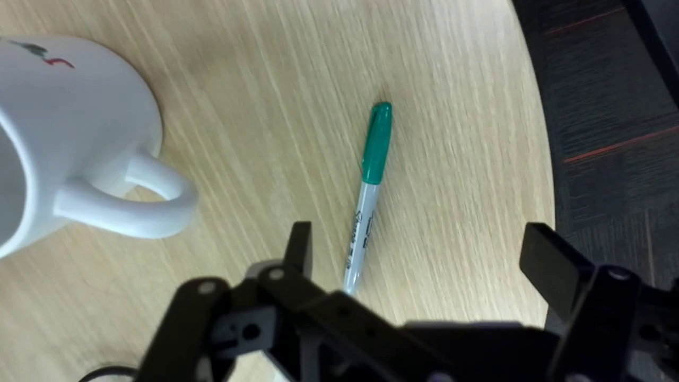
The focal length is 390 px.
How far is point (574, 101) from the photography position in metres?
0.97

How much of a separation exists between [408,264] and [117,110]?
20.5 centimetres

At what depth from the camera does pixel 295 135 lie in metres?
0.25

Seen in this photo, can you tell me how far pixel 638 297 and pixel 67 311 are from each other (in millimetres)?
344

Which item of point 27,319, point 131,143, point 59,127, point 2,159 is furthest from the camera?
point 27,319

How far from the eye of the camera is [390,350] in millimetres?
78

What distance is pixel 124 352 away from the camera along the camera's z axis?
0.30 m

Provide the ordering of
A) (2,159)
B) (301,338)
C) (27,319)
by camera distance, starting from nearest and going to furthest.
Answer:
(301,338)
(2,159)
(27,319)

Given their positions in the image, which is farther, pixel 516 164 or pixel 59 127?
pixel 516 164

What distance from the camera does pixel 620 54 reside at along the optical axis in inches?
36.80

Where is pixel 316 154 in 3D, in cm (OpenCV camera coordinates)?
(-1.8, -2.5, 25.4)

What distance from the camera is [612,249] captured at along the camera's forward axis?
111.9 centimetres

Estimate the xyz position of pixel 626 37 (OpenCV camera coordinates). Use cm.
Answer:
(67.1, -36.7, 92.3)

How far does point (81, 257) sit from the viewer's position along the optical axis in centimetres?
27.5

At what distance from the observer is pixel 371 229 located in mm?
273

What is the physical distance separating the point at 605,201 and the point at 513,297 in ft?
3.19

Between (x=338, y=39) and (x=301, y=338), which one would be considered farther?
(x=338, y=39)

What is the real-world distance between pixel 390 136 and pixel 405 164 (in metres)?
0.02

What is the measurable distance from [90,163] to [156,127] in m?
0.07

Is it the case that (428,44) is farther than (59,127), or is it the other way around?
(428,44)

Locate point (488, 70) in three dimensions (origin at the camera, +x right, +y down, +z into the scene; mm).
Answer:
(88, -74, 238)

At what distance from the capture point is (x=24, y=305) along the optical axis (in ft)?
0.94
